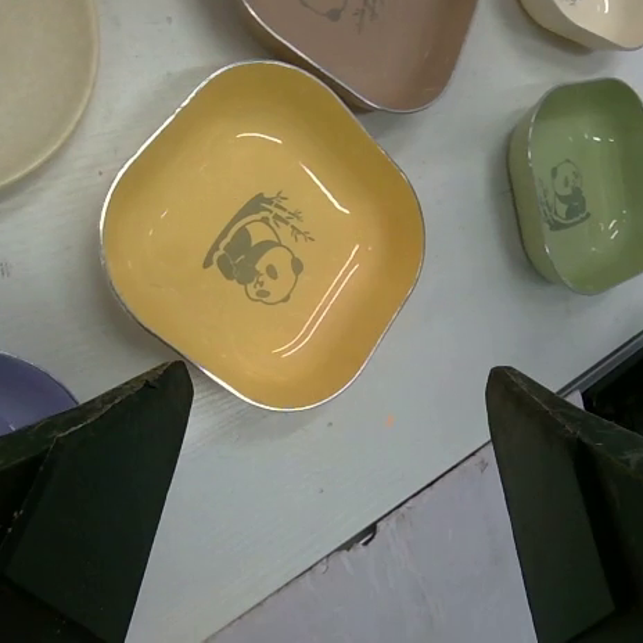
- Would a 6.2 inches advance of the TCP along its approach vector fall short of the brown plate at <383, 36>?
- Yes.
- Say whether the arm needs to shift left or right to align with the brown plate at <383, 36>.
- Right.
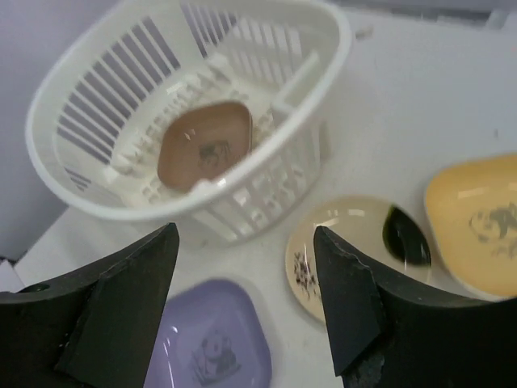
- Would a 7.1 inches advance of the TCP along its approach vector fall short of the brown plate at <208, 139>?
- Yes.
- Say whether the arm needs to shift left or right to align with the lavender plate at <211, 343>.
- Left.
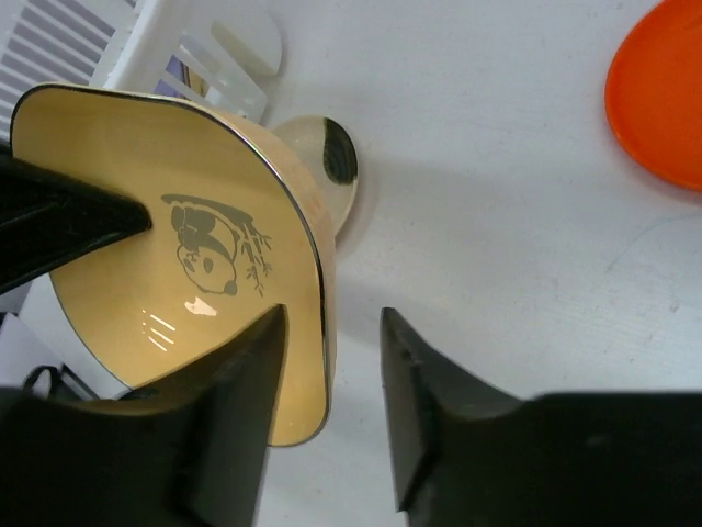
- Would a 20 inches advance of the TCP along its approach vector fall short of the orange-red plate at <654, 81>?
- No.
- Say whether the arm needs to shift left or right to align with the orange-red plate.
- Right.
